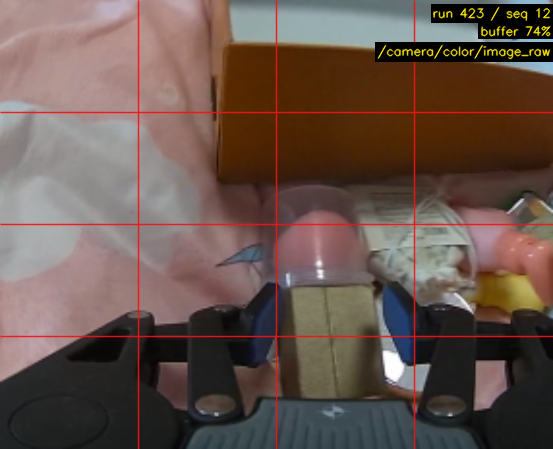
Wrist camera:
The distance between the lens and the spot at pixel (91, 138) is 18.5 cm.
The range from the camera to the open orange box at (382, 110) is 19.5 cm.
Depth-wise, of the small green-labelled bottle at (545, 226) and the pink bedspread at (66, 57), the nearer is the pink bedspread.
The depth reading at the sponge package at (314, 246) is 20.5 cm.
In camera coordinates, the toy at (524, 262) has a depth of 18.5 cm.
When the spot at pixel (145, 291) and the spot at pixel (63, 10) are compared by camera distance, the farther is the spot at pixel (63, 10).
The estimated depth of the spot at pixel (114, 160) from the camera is 18.8 cm.
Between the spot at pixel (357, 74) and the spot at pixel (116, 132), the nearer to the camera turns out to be the spot at pixel (357, 74).
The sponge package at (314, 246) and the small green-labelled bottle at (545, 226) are 18.6 cm apart.
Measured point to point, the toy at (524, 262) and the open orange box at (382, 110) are 11.7 cm apart.
